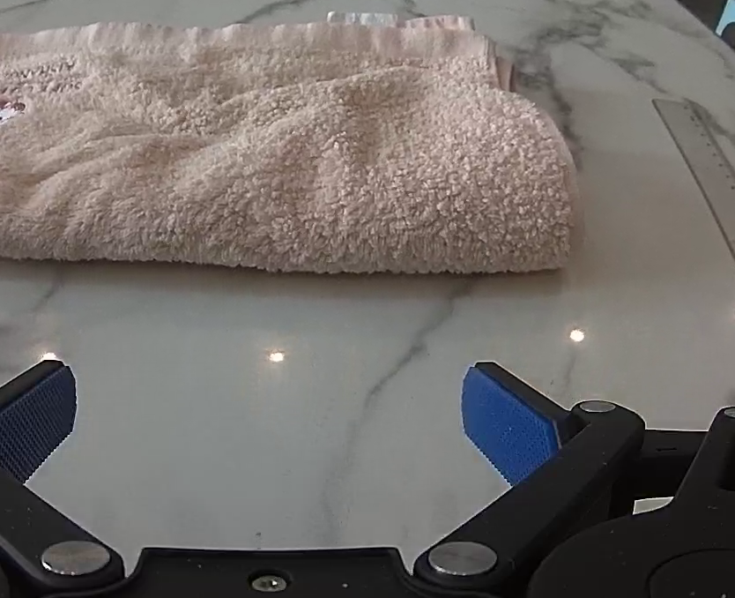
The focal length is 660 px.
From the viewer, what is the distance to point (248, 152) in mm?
236

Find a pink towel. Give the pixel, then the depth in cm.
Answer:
(186, 181), 22.7 cm

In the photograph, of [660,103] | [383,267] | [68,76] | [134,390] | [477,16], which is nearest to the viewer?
[134,390]

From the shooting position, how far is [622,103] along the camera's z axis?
35.7 centimetres

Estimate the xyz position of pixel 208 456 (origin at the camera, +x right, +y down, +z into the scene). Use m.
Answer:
(-0.047, 0.049, 0.195)

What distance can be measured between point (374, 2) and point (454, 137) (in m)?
0.238

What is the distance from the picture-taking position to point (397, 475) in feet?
0.646

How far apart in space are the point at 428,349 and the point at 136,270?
114mm

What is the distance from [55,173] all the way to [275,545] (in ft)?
0.540

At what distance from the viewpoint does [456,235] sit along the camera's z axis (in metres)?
0.228

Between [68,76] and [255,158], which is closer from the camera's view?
[255,158]

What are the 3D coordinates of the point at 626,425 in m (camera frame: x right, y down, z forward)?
(0.038, 0.019, 0.089)

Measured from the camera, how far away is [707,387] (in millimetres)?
225

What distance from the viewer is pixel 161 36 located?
1.059 ft

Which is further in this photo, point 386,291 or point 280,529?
point 386,291

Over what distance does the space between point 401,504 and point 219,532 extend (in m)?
0.053

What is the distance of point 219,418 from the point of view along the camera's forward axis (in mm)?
204

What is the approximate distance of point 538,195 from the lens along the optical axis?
22.9cm

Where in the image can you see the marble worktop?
[363, 410]
